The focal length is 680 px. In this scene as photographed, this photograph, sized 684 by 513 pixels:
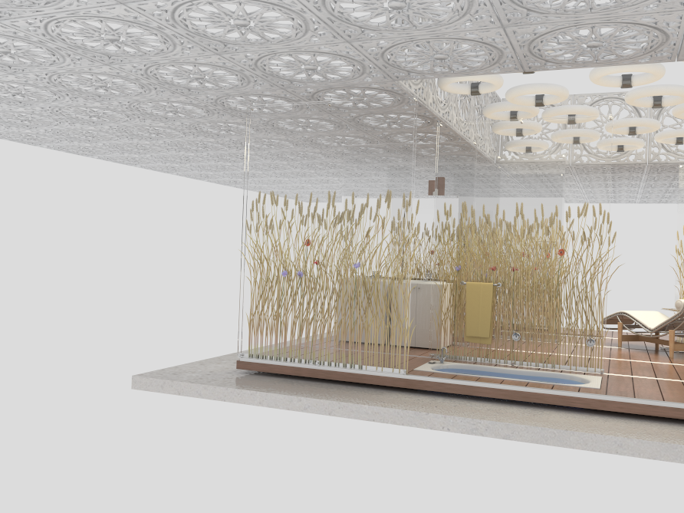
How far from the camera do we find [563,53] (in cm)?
552

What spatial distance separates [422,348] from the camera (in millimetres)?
8312

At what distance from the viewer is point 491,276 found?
23.9 feet

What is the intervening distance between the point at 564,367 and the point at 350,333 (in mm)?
2278

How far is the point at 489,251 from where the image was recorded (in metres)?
7.30

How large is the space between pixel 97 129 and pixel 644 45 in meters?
7.44

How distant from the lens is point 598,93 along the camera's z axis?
1168cm

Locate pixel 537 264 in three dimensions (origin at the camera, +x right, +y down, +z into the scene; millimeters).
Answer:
(2033, 88, 7113)

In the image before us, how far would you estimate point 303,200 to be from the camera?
6759 mm

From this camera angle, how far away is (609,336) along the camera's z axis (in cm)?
1064

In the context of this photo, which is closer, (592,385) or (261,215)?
(592,385)

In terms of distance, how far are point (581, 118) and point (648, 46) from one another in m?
1.71

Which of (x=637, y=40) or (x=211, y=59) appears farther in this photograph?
(x=211, y=59)

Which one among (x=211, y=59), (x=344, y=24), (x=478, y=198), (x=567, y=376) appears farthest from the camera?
(x=478, y=198)

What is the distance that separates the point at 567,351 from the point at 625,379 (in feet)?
2.02

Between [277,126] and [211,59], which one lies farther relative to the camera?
[277,126]

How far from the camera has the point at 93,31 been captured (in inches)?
211

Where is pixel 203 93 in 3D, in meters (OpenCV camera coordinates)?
(-1.50, -1.76, 7.35)

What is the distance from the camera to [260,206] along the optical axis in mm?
6939

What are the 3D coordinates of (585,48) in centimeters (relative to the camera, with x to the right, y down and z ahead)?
(193, -165, 542)

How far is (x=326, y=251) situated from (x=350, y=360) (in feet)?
3.57

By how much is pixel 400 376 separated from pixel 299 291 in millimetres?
1306

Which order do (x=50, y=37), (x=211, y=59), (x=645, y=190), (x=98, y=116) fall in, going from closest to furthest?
1. (x=50, y=37)
2. (x=211, y=59)
3. (x=98, y=116)
4. (x=645, y=190)
